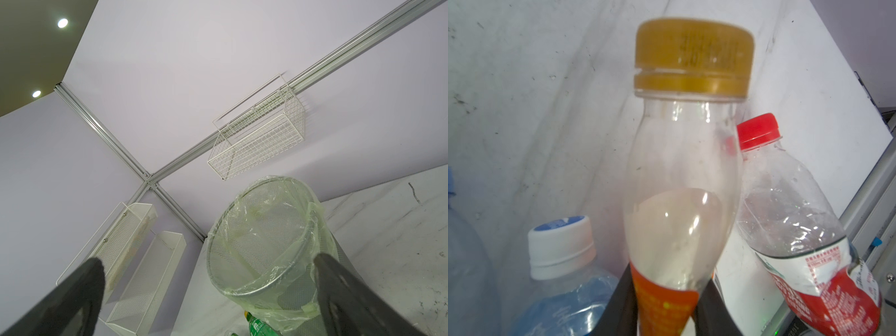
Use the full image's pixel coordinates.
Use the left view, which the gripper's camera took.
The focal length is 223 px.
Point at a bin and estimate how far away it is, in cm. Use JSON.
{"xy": [297, 298], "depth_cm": 35.2}
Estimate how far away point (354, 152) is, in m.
0.66
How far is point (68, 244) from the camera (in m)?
0.76
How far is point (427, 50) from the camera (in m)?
0.49
